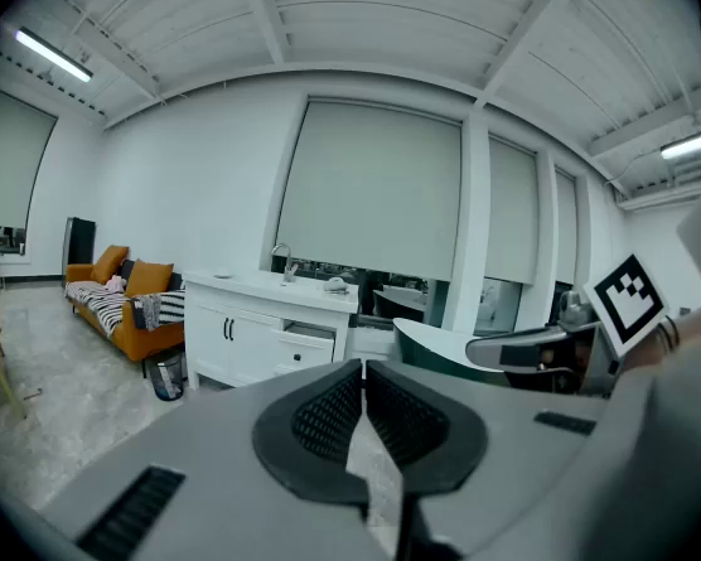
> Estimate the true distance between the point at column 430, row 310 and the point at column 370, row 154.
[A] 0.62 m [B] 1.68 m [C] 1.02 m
B
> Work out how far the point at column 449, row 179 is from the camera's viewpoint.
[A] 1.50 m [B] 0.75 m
A
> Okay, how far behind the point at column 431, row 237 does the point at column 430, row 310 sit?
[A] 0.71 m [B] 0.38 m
B
